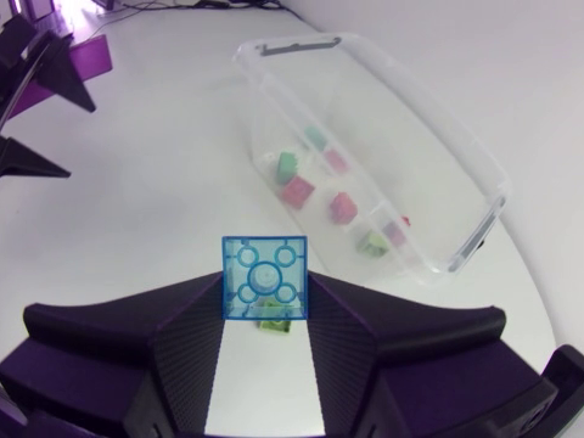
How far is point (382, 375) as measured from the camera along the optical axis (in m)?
0.04

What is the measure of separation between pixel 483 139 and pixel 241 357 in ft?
1.83

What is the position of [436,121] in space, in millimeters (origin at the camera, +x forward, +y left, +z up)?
(276, -169, 110)

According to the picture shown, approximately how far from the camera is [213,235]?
325 mm

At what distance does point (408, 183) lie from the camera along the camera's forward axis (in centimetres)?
34.3

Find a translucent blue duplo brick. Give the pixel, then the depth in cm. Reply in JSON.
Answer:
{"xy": [264, 279], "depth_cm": 9.8}

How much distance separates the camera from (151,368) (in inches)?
1.49

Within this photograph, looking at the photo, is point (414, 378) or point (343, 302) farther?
point (343, 302)

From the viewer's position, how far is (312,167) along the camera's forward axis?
0.24m

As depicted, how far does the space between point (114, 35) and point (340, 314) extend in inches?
32.86

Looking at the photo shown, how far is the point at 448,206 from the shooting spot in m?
0.30

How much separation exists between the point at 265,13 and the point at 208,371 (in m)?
0.90

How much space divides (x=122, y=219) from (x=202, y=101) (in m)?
0.25

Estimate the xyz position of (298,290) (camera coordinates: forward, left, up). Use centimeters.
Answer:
(9.8, -0.3, -2.6)

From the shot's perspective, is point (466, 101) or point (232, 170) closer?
point (232, 170)

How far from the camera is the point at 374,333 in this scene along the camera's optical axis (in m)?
0.04

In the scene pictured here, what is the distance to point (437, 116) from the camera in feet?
0.89

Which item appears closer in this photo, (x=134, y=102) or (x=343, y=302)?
(x=343, y=302)
